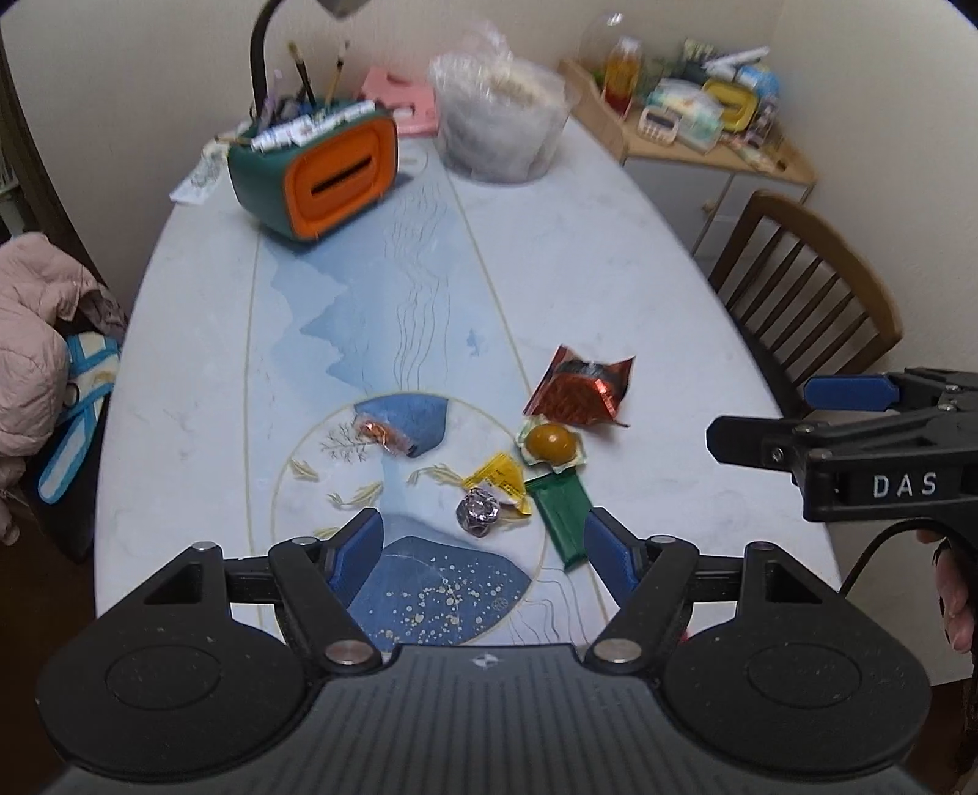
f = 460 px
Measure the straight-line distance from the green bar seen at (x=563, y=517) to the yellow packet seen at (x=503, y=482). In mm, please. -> About 64mm.
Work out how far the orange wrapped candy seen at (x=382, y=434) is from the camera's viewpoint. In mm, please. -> About 418mm.
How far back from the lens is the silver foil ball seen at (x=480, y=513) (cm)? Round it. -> About 37cm.
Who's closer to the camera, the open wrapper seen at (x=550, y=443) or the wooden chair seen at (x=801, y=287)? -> The open wrapper.
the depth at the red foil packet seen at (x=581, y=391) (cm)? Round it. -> About 42cm.
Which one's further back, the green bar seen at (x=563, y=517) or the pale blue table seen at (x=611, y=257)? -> The pale blue table.
